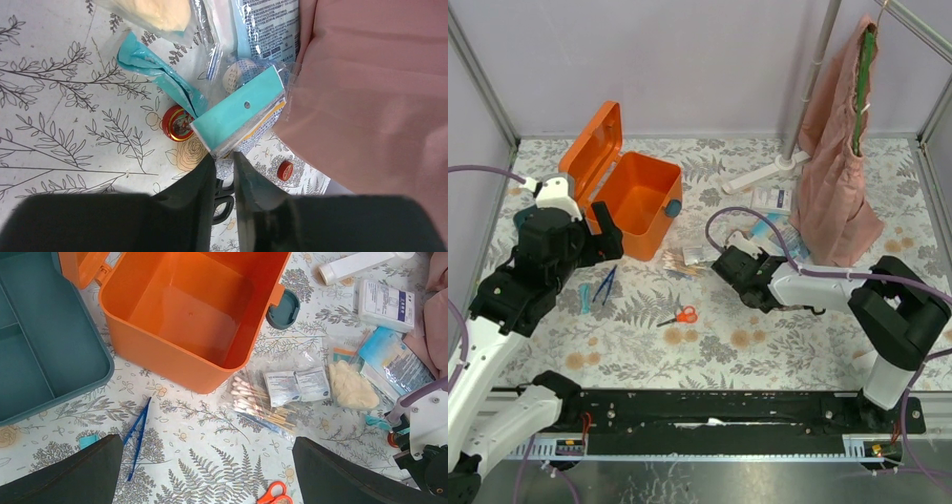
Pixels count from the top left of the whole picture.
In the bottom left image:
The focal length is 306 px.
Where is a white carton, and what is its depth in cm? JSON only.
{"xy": [386, 304], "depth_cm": 49.7}
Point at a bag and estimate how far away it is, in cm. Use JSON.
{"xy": [351, 386], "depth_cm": 46.2}
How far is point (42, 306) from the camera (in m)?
0.387
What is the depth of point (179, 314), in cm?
43.1
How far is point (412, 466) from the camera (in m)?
0.321
